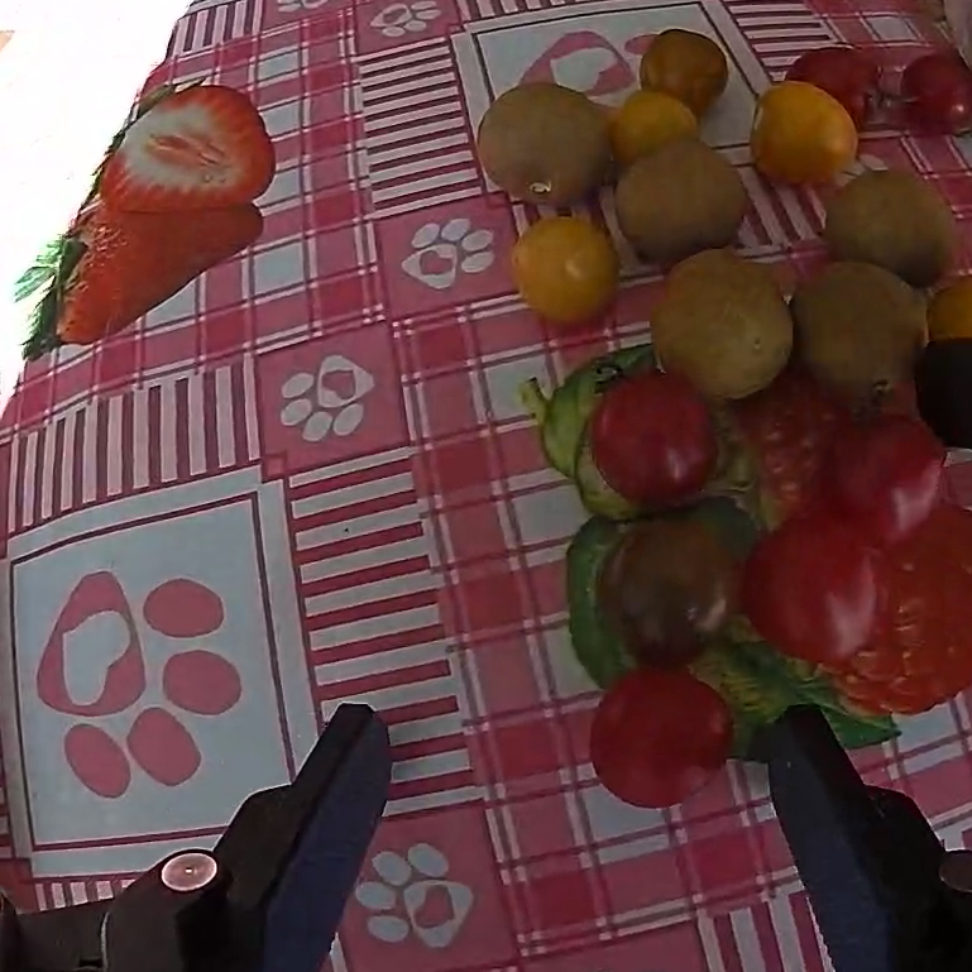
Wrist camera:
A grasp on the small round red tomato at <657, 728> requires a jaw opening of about 21 millimetres.
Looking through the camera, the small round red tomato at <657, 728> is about 109 millimetres away.
